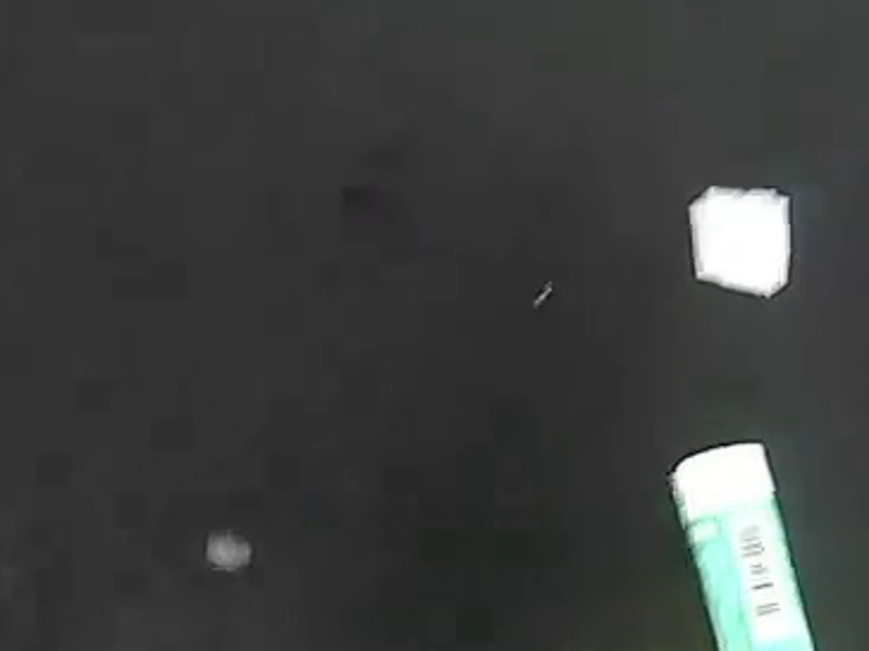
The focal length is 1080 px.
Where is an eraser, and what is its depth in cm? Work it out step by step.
Pixel: (738, 239)
Endpoints: (740, 189), (740, 292)
Size in the image = 292 − 189 = 103 px
Actual size ≈ 2.8 cm
Distance from the camera = focal length × actual size / size in the image = 1080 × 2.8 / 103 = 29.4 cm
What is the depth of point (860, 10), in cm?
30.4
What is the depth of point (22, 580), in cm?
21.9
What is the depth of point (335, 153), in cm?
25.5
